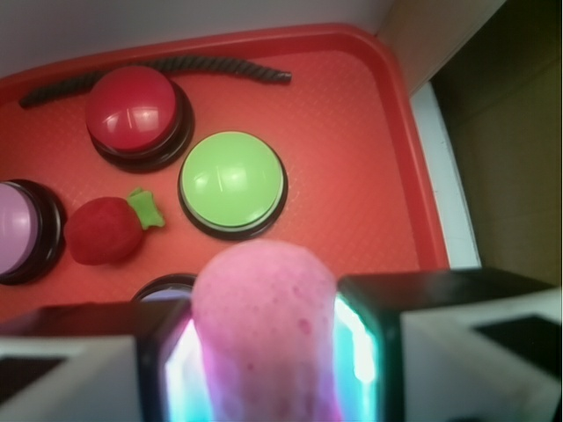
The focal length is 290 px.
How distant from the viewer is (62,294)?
21.8cm

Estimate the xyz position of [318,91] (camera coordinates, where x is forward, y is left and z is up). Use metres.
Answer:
(0.256, -0.045, 0.110)

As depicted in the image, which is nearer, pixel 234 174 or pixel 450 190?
pixel 234 174

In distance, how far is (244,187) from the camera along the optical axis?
204 millimetres

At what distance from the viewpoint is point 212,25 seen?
24.2cm

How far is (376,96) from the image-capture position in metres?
0.258

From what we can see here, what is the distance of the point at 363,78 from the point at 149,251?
240 mm

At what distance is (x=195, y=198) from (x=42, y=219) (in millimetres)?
119

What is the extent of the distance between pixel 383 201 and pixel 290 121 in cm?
10.5

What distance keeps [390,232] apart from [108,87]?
0.249 metres

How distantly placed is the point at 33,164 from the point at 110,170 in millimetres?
69

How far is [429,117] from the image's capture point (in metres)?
0.259

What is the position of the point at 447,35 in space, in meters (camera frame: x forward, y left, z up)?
(0.184, -0.122, 0.122)

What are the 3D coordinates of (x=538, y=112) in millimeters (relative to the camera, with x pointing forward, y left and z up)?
(182, -191, 72)

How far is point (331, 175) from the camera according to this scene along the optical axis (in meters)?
0.244

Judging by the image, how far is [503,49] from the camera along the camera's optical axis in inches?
7.70

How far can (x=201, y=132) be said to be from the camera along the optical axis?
0.245m

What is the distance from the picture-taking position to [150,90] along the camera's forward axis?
0.695 feet

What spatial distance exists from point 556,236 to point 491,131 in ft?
0.313
